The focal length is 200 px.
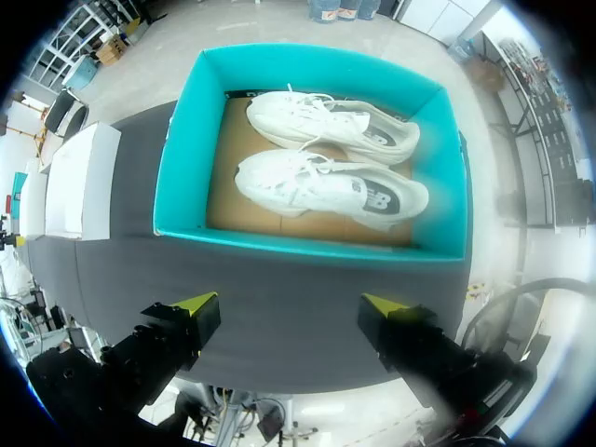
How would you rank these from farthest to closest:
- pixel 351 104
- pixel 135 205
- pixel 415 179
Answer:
pixel 135 205, pixel 415 179, pixel 351 104

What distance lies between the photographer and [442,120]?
0.21 meters

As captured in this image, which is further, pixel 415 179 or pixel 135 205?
pixel 135 205

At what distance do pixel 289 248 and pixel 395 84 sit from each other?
12.55 inches

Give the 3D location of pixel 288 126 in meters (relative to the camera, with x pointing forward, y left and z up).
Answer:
(0.284, 0.006, 0.156)

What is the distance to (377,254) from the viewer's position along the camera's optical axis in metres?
0.20

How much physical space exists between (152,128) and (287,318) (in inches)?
20.74

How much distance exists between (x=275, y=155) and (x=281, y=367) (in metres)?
0.42

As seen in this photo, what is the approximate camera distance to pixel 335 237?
33.9 cm

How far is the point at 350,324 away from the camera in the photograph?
13.80 inches

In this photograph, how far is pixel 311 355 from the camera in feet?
1.15

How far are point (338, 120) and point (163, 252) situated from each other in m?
0.40

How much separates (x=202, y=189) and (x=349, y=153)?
0.871ft

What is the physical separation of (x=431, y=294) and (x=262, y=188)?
0.43 metres

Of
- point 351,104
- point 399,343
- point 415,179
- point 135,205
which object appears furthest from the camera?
point 135,205

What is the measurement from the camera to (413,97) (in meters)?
0.25

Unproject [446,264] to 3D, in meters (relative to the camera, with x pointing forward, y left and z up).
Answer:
(0.350, -0.362, -0.095)

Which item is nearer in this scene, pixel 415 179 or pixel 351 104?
pixel 351 104

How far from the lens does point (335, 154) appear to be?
1.122ft

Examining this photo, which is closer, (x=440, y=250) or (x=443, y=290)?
(x=440, y=250)

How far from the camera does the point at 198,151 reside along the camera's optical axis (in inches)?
10.87

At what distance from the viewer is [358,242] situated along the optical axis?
1.108ft

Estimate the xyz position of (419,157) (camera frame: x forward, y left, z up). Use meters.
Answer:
(0.302, -0.243, 0.127)
